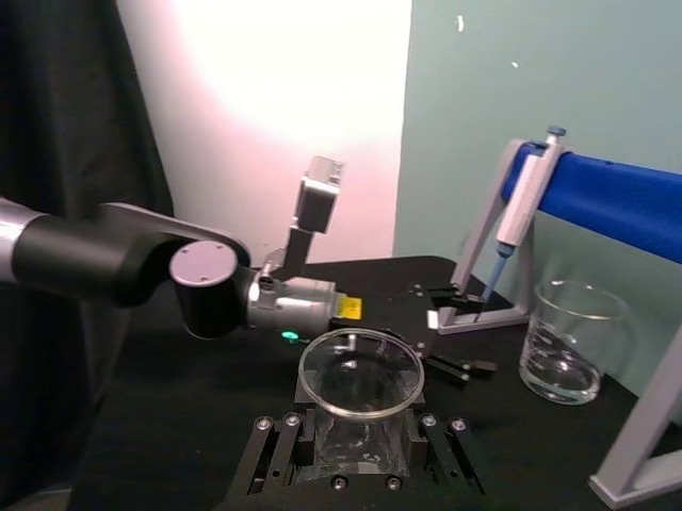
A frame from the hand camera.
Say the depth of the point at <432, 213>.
Estimated at 96.0 cm.

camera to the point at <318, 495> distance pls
I'd estimate 9.6 cm.

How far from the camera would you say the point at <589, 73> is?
It's about 53.1 cm away.

